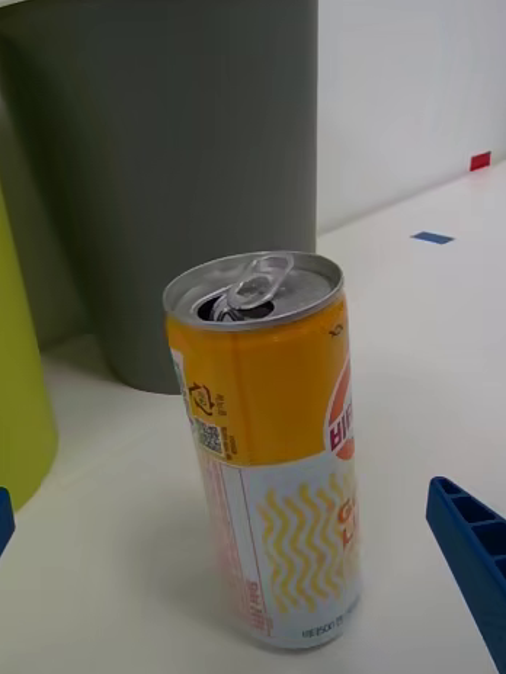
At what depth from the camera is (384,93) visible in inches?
23.82

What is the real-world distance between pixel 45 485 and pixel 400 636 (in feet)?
0.647

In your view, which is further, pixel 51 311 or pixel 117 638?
pixel 51 311

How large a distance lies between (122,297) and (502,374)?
228 mm

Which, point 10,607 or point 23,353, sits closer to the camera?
point 10,607

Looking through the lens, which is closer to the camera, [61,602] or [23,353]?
[61,602]

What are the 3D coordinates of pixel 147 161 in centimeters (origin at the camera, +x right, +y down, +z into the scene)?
(-5.4, -8.9, 28.8)

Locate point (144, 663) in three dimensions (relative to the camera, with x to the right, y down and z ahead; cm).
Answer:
(-3.9, 11.8, 20.3)

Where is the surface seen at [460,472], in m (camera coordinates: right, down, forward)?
(0.096, 0.063, 0.270)

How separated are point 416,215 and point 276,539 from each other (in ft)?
1.693

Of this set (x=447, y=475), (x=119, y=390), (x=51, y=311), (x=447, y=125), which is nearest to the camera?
(x=447, y=475)

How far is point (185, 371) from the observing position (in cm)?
16.1

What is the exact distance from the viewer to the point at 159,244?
0.314 meters

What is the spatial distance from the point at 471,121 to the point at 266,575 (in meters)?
0.674

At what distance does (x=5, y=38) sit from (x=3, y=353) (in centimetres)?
15.2

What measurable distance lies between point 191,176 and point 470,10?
517 mm

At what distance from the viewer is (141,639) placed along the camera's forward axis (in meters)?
0.212

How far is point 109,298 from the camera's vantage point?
0.349m

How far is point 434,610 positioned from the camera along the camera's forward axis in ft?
0.673

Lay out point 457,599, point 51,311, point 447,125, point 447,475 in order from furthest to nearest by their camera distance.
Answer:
point 447,125 > point 51,311 > point 447,475 > point 457,599

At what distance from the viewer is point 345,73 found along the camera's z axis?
1.850 feet

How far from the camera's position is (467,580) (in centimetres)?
12.8

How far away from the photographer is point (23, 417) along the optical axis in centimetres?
29.0
